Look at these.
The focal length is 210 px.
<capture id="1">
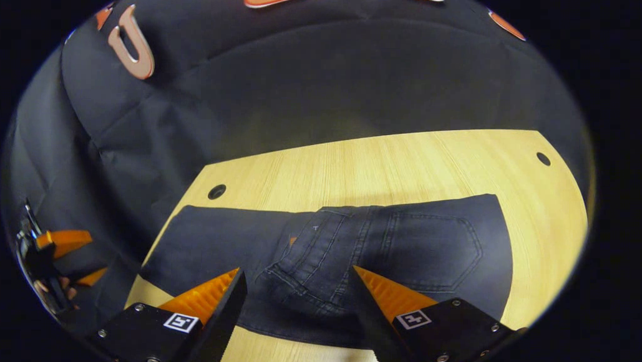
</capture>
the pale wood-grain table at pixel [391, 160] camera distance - 38.9 centimeters
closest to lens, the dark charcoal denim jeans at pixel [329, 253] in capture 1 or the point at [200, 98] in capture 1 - the dark charcoal denim jeans at pixel [329, 253] in capture 1
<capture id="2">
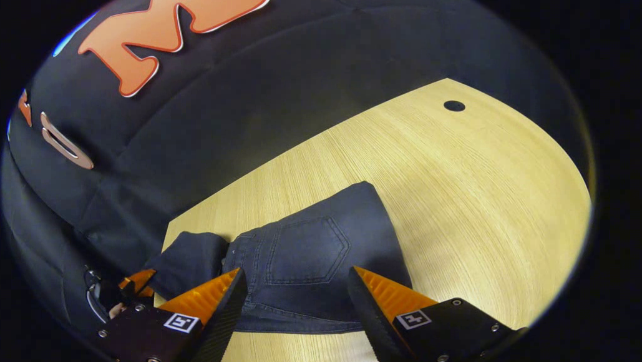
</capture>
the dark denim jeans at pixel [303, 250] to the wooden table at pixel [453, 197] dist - 24.5 centimeters
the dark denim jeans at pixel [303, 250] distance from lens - 25.8 centimeters
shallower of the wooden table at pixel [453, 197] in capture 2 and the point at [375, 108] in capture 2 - the wooden table at pixel [453, 197] in capture 2
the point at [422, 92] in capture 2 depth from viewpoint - 45.3 centimeters
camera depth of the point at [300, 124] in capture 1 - 43.6 centimeters
